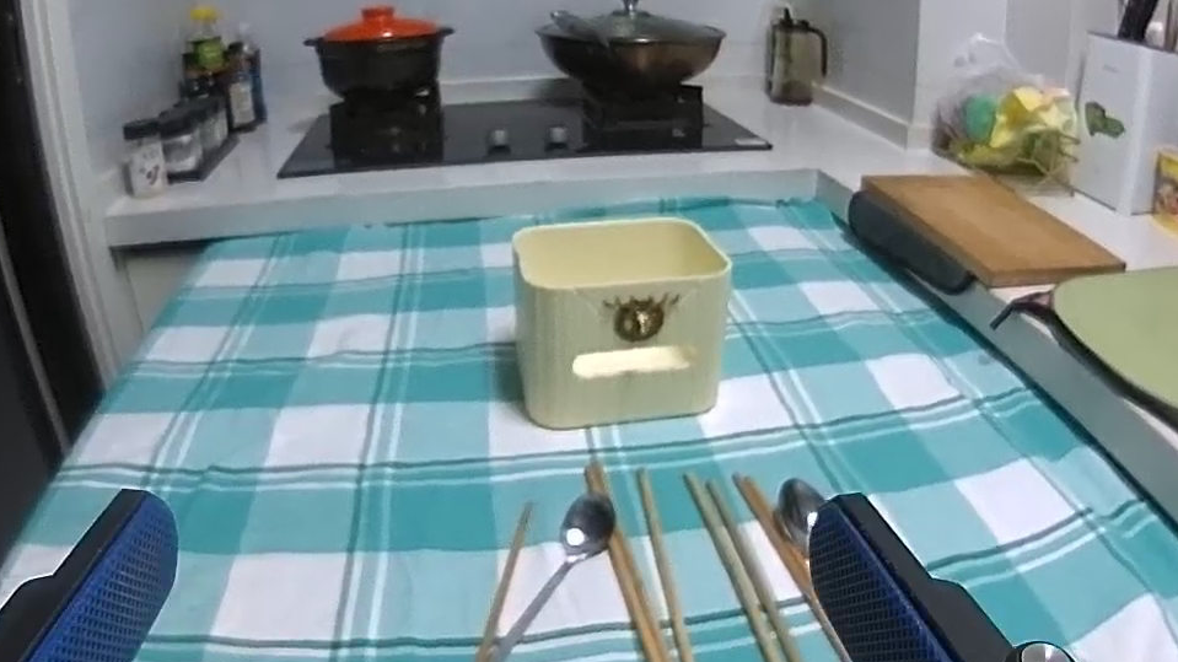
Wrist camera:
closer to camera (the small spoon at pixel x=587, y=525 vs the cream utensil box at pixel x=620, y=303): The small spoon.
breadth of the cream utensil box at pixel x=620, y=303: 16.3 centimetres.
